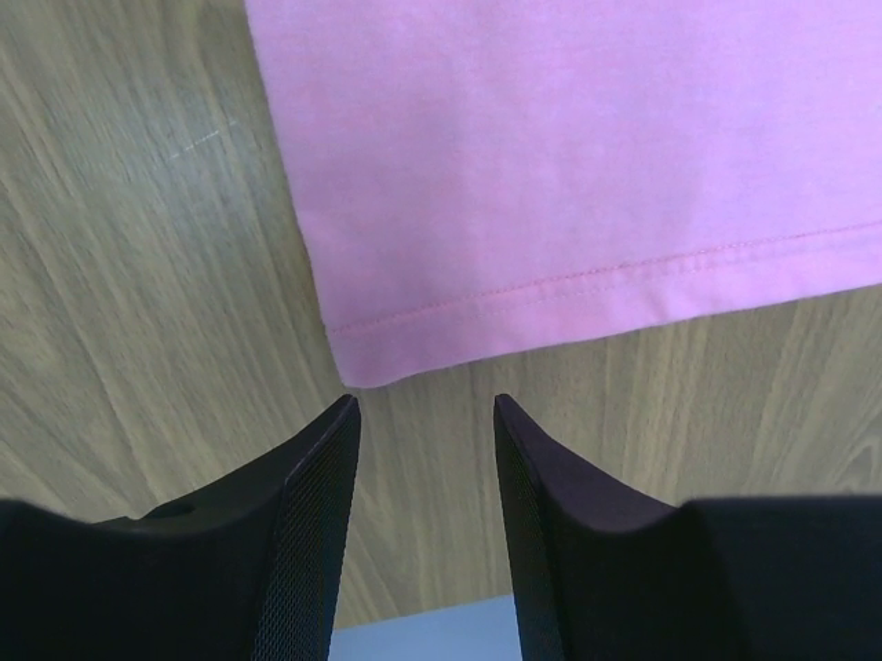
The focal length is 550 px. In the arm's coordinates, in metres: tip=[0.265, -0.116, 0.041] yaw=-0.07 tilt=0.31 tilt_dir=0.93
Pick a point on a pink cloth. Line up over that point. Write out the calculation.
Pink cloth: at (521, 175)
Spot straight below the gripper: (415, 361)
Offset right in the picture ≈ 0.031 m
Offset up in the picture ≈ 0.053 m
Picture right, in the arm's axes = (cos(yaw), sin(yaw)) = (cos(-0.07), sin(-0.07)) = (0.998, -0.070)
Picture up, in the arm's axes = (-sin(yaw), cos(yaw)) = (0.070, 0.998)
Move = offset right · picture right + offset up · picture up = 0.031 · (0.998, -0.070) + 0.053 · (0.070, 0.998) = (0.035, 0.051) m
Goal = tip + move = (0.265, -0.116) + (0.035, 0.051) = (0.300, -0.065) m
Length of the move = √(0.035² + 0.051²) = 0.062 m
Lined up to begin with (within 0.02 m)? 0.062 ≥ 0.02, so no
